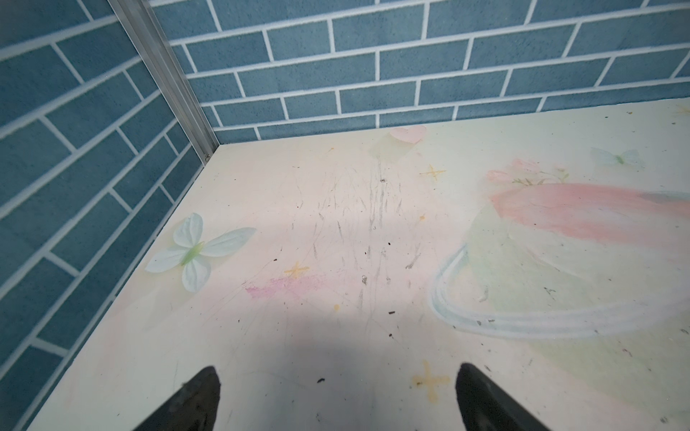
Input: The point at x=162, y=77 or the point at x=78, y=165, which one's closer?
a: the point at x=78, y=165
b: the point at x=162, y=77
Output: a
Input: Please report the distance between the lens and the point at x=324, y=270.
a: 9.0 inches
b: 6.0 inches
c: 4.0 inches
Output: a
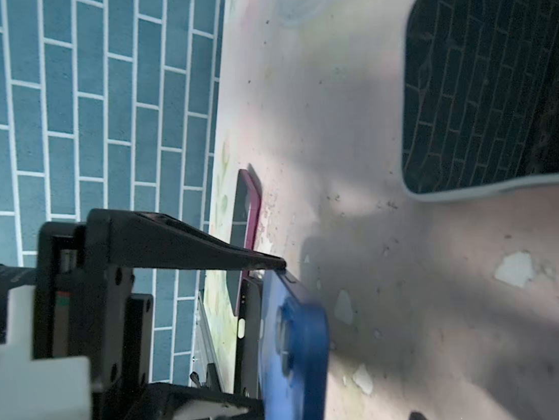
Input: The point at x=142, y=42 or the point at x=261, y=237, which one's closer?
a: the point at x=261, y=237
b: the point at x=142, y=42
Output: a
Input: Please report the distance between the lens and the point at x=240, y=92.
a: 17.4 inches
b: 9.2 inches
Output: a
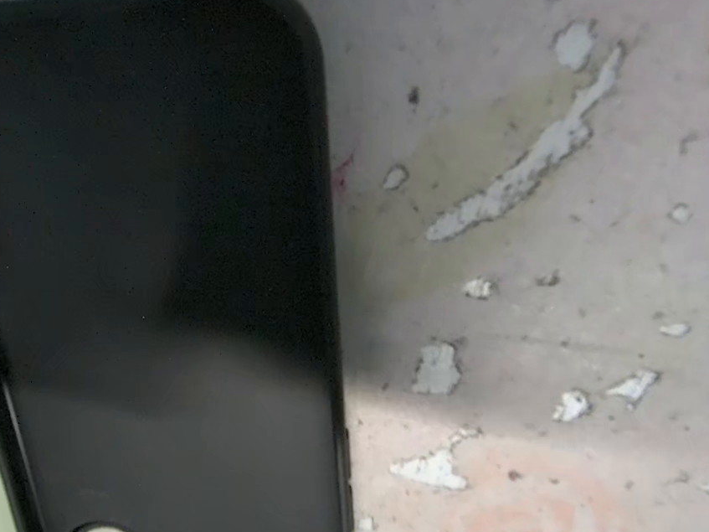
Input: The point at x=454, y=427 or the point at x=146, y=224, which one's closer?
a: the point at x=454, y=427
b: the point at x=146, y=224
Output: b
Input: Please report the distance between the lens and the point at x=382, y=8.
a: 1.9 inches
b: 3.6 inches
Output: b
